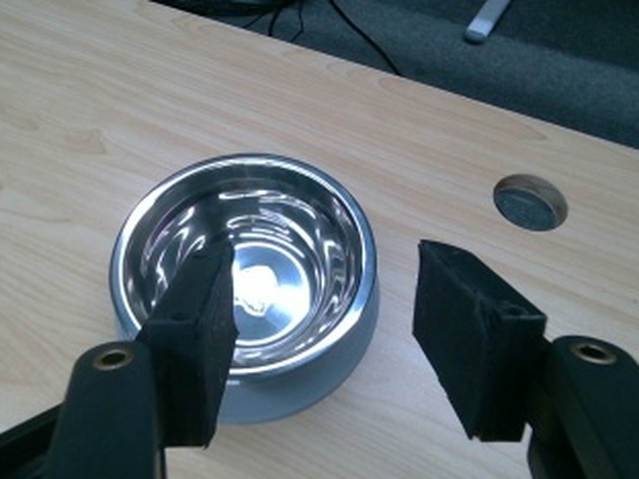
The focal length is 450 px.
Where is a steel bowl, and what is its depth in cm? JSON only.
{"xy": [259, 201], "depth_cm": 28.0}
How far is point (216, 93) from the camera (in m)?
0.378
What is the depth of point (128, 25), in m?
0.434
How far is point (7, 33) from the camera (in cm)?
43.1
